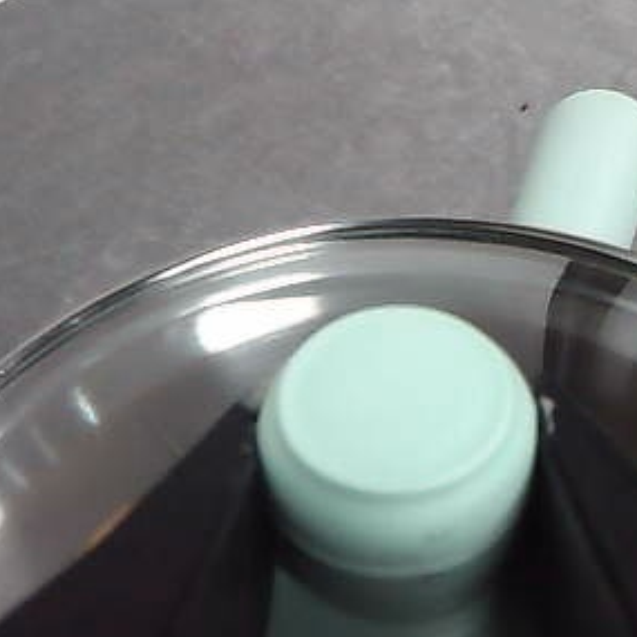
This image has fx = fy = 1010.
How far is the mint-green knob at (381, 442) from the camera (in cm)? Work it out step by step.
Physical size ≈ 2.7 cm
Edge pixels: (260, 442), (535, 442)
Apparent size = 535 − 260 = 275 px
Depth = focal length × physical size / apparent size = 1010 × 2.7 / 275 = 9.9 cm
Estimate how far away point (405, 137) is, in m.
0.445
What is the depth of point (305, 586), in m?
0.109
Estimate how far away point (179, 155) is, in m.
0.439
